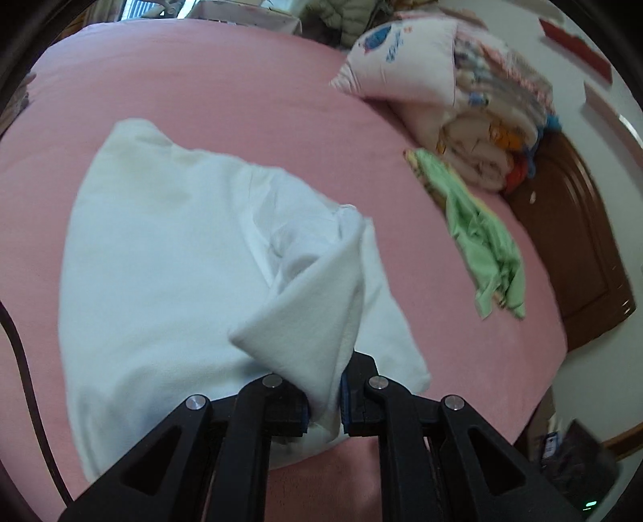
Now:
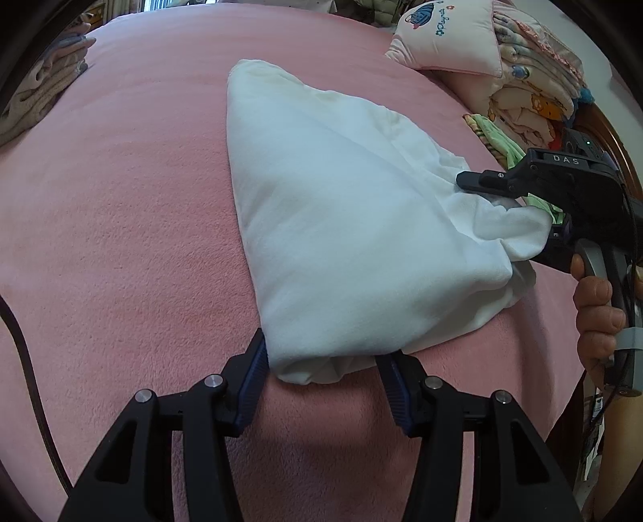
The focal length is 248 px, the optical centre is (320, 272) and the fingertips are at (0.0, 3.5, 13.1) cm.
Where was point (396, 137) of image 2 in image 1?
[249, 207]
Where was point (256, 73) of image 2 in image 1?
[112, 146]
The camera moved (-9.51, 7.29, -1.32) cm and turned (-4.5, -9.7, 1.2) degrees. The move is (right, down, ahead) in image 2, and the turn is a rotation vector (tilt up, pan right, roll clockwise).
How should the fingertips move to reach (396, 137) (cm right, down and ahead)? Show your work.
In image 1: (249, 207)
Lens distortion: too large to triangulate
Estimated depth ≈ 21.4 cm
Right of the camera ≈ 7.6 cm
Down from the camera ≈ -13.6 cm
Offset = (right, down, depth) − fingertips = (7.6, -13.6, 21.4) − (0.0, 3.5, 13.1) = (7.6, -17.1, 8.3) cm
Is that point where the fingertips would close? no
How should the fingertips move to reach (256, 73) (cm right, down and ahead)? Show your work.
In image 1: (112, 146)
Lens distortion: too large to triangulate
Estimated depth ≈ 17.4 cm
Right of the camera ≈ -6.2 cm
Down from the camera ≈ -19.2 cm
Offset = (right, down, depth) − fingertips = (-6.2, -19.2, 17.4) − (0.0, 3.5, 13.1) = (-6.2, -22.7, 4.3) cm
Is that point where the fingertips would close? no
